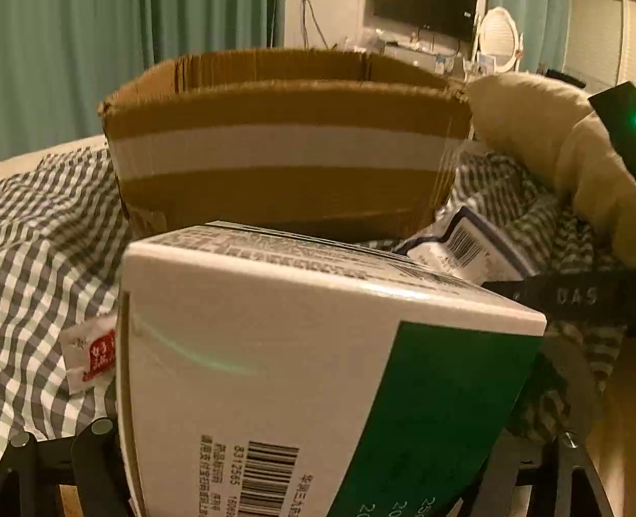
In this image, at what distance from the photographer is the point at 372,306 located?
53mm

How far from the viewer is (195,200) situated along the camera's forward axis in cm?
23.2

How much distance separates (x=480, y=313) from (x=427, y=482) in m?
0.044

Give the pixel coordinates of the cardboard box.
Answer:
[287,153]

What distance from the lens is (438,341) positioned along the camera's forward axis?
0.179ft

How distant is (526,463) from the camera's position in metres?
0.067

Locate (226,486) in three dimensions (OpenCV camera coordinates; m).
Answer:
(-0.020, 0.050, 0.055)

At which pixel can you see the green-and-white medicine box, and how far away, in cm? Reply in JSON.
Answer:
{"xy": [307, 405], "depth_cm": 5.4}

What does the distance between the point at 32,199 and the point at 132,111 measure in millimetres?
297

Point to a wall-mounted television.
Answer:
(425, 0)

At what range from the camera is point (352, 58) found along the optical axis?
39.8 cm

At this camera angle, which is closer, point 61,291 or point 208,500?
point 208,500

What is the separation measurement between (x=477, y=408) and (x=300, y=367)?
0.137ft

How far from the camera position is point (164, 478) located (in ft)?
0.175

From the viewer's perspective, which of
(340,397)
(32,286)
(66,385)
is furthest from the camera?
(32,286)

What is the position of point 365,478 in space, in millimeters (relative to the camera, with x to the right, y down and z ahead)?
(11, 48, 58)

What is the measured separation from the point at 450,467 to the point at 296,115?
22.7 centimetres

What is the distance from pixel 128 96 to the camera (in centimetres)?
20.2

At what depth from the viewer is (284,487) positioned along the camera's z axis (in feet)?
0.185

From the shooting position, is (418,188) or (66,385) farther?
(418,188)
